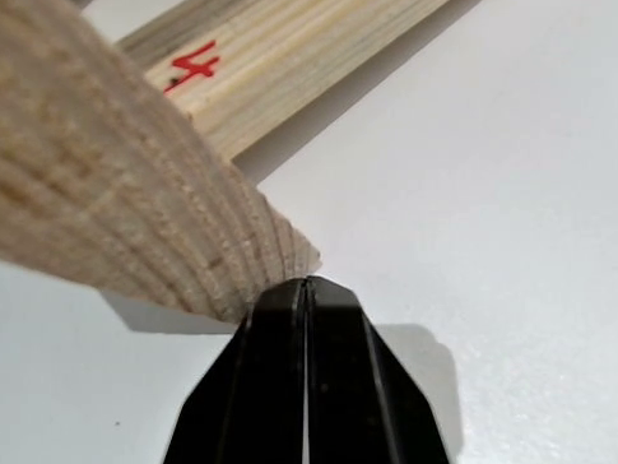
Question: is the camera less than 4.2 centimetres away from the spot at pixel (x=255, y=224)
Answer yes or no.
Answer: no

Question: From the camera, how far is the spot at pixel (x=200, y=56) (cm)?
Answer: That's 10.8 centimetres.

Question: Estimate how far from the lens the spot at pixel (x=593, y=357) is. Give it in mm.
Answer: Maybe 87 millimetres.

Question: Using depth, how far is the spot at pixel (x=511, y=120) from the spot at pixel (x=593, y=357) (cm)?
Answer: I'd say 6.8 centimetres.

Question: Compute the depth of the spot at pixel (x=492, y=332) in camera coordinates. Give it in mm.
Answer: 93 millimetres, roughly.

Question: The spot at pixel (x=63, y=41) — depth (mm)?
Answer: About 52 millimetres.

